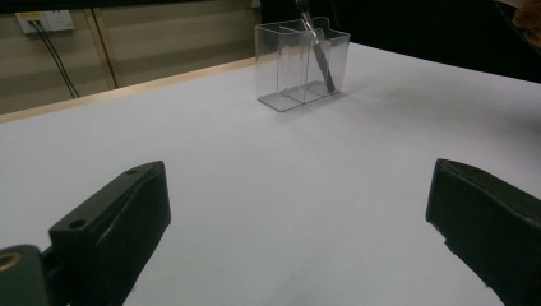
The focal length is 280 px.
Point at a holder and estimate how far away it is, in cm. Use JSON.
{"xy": [301, 55], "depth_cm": 34.3}
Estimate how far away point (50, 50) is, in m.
1.138
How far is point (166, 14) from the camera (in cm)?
138.4
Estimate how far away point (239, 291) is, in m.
0.172
